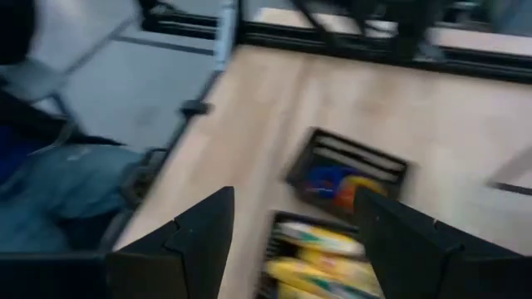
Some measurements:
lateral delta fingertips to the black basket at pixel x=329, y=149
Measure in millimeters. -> 87 to the right
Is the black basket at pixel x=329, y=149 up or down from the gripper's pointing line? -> down
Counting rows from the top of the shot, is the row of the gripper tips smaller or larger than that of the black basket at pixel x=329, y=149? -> larger
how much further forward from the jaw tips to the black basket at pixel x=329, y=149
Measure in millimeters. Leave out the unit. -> 303
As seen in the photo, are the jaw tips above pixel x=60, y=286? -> yes
